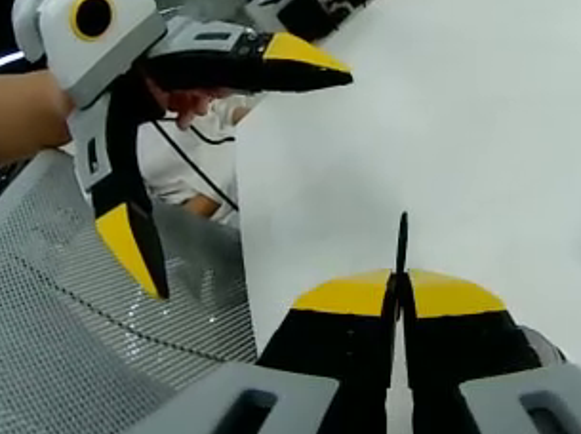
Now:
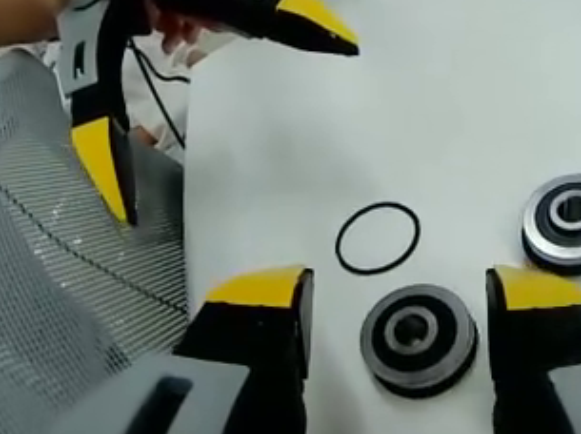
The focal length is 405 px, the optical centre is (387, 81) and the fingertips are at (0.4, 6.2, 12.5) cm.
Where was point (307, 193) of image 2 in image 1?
[352, 233]
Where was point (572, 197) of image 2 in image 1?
out of view
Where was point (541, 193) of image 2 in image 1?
out of view
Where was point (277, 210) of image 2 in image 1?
[329, 259]
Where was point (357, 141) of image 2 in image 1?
[401, 172]
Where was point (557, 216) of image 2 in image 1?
out of view
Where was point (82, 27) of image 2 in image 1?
[90, 124]
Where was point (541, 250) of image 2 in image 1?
out of view
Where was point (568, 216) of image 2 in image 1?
out of view
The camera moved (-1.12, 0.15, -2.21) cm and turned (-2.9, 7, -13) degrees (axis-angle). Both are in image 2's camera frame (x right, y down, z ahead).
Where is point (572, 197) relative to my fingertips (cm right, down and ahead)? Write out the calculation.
In image 1: out of view, so can't triangulate
Depth by eye ≈ 14.5 cm
Right of the camera ≈ 7.4 cm
Down from the camera ≈ 4.6 cm
Offset = (right, down, depth) − fingertips = (7.4, 4.6, 14.5) − (0.4, 6.2, 12.5) = (7.0, -1.6, 2.0) cm
Between the fingers? no
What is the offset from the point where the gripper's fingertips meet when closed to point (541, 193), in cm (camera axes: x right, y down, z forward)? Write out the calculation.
In image 1: out of view, so can't triangulate
Depth by eye ≈ 15.5 cm
Right of the camera ≈ 6.4 cm
Down from the camera ≈ 4.6 cm
Offset = (right, down, depth) − fingertips = (6.4, 4.6, 15.5) − (0.4, 6.2, 12.5) = (6.0, -1.6, 3.0) cm
Between the fingers? no
